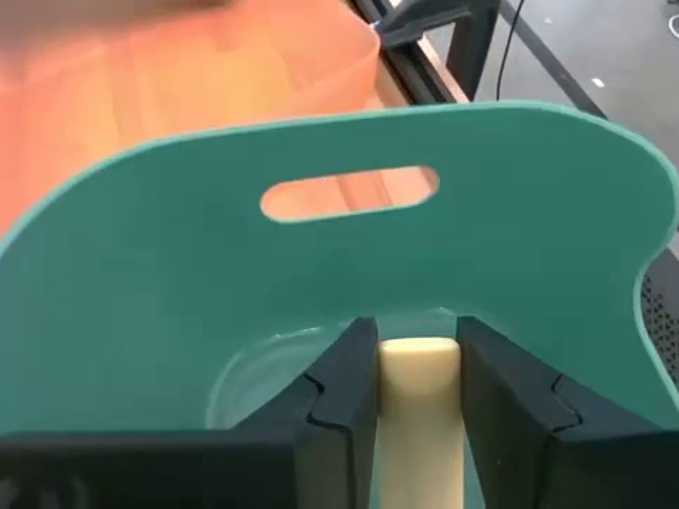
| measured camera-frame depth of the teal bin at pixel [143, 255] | 0.14 meters |
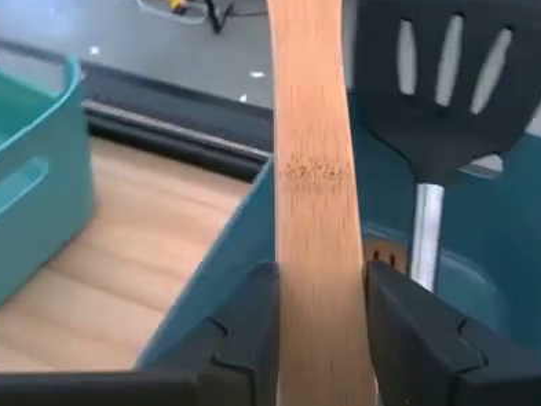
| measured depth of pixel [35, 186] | 0.27 meters |
